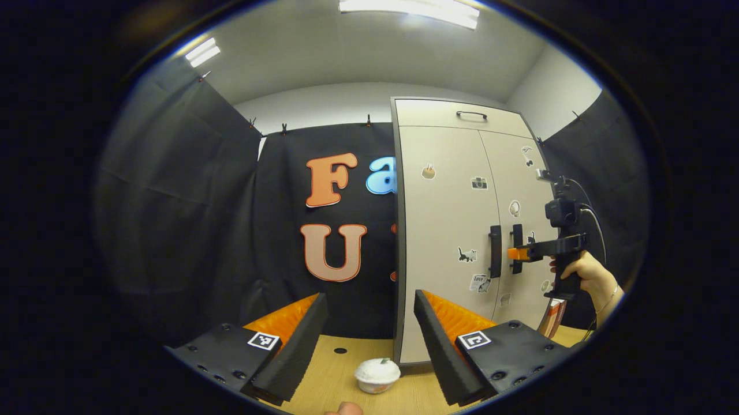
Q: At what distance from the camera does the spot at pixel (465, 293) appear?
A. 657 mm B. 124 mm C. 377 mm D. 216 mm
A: C. 377 mm
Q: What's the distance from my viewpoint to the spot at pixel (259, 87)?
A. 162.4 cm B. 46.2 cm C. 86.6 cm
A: A. 162.4 cm
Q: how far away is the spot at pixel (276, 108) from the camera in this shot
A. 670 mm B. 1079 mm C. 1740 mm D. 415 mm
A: C. 1740 mm
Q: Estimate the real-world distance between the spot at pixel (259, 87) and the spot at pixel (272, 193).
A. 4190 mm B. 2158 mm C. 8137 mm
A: B. 2158 mm
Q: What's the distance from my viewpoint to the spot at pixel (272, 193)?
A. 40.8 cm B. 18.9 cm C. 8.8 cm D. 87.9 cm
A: D. 87.9 cm
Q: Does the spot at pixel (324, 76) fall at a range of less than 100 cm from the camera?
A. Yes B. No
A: B. No
